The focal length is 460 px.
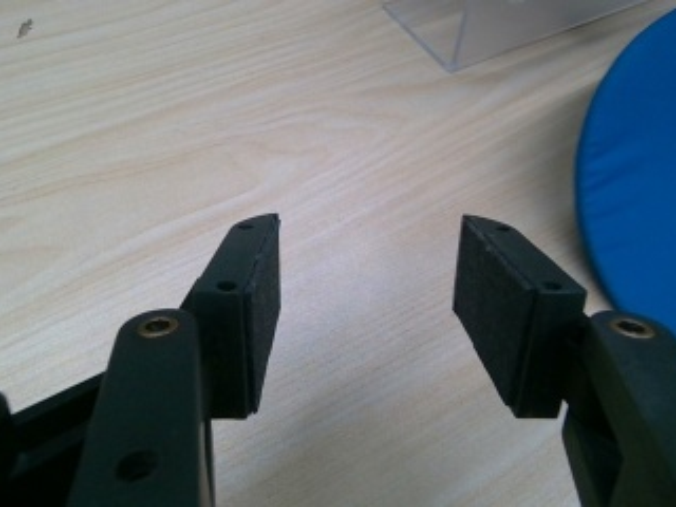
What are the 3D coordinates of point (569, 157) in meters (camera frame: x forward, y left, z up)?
(0.188, -0.095, 0.040)

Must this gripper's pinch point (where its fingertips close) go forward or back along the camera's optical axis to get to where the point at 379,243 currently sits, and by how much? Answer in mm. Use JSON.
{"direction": "forward", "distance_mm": 53}

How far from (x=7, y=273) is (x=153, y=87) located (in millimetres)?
101

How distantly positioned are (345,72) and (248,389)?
0.171m

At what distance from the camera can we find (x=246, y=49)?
0.730 feet

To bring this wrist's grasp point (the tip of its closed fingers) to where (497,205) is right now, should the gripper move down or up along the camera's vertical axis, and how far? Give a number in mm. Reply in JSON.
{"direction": "up", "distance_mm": 20}

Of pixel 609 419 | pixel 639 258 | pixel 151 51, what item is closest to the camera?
pixel 609 419

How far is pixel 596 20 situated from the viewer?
238 mm

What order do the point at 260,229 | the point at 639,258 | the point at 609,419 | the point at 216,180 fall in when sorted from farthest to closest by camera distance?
the point at 216,180 → the point at 639,258 → the point at 260,229 → the point at 609,419

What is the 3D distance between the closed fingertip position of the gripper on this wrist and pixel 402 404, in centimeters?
4.9

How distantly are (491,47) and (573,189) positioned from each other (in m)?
0.080

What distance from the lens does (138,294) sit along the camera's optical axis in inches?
6.04

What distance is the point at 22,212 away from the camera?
0.171 metres

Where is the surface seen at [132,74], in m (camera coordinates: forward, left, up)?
(0.213, 0.096, 0.083)

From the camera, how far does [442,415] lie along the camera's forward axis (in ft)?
0.438

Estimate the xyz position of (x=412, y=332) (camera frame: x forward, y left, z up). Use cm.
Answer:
(14.7, -2.4, -2.5)

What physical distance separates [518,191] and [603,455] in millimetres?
127

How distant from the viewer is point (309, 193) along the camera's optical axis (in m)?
0.176

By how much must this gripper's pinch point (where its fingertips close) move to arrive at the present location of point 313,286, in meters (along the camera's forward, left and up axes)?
(0.044, 0.019, -0.009)

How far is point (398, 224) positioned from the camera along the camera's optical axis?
0.169 metres

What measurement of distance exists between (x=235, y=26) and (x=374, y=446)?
0.209 meters

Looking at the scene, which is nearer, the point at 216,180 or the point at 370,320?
the point at 370,320

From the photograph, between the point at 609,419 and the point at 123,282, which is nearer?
the point at 609,419

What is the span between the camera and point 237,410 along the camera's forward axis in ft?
0.274

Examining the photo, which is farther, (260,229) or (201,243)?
(201,243)

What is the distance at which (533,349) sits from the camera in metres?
0.078

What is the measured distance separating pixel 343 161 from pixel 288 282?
0.190 feet
